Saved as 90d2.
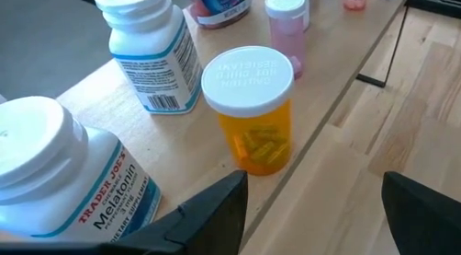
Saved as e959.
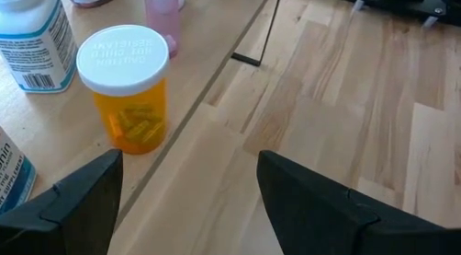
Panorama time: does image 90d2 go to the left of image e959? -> yes
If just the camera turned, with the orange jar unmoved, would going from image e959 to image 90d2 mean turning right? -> no
